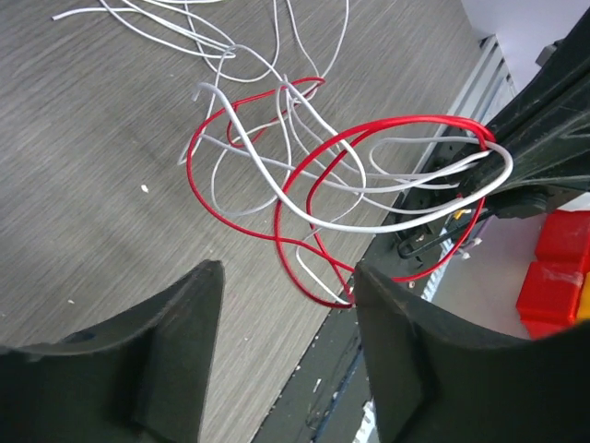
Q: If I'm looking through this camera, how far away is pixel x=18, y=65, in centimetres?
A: about 19.6 cm
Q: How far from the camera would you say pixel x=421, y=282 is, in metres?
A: about 0.421 m
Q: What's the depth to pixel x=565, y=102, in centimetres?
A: about 12.0 cm
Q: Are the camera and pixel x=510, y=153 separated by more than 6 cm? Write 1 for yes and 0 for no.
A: 1
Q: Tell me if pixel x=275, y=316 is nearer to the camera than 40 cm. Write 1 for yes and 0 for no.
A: 1
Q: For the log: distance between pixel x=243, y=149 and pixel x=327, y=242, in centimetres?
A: about 11.6 cm
